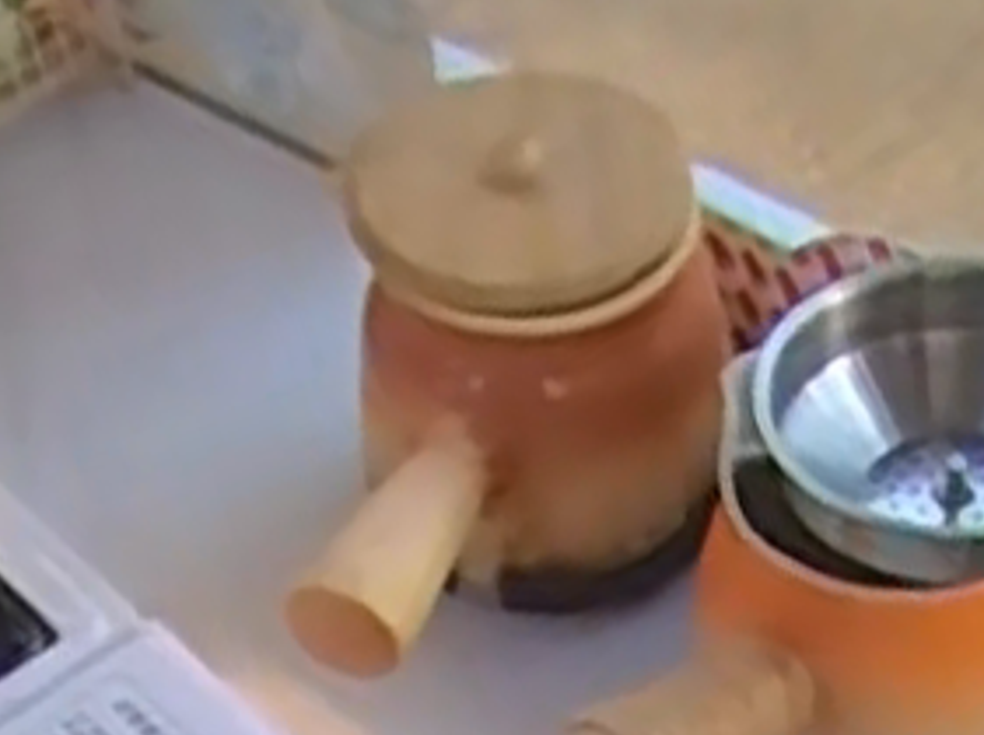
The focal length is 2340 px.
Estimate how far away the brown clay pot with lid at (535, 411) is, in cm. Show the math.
Opposite edges: (453, 83), (379, 677)
Actual size ≈ 18.3 cm
Size in the image = √((453 - 379)² + (677 - 83)²) = 599 px
Distance = focal length · actual size / size in the image = 2340 · 18.3 / 599 = 71.5 cm
